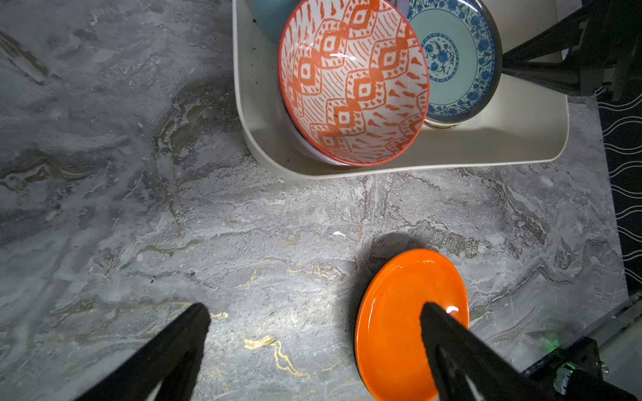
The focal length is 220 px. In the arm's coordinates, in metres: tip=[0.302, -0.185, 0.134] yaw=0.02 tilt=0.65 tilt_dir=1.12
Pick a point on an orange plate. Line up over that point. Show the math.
Orange plate: at (420, 277)
Spot straight below the gripper: (270, 258)
Error right in the image ≈ 0.169 m
Error up in the image ≈ -0.028 m
Image right, in the arm's axes = (cos(yaw), sin(yaw)) = (cos(0.02), sin(0.02)) = (1.000, 0.020)
Image up, in the arm's axes = (-sin(yaw), cos(yaw)) = (-0.020, 1.000)
Move = error right × image right + error up × image up = 0.169 × (1.000, 0.020) + (-0.028) × (-0.020, 1.000) = (0.170, -0.025) m
Target = tip + move = (0.302, -0.185) + (0.170, -0.025) = (0.472, -0.210) m
Length of the move = √(0.170² + (-0.025)²) = 0.172 m
Lined up before moving (within 0.02 m)? 0.172 ≥ 0.02, so no
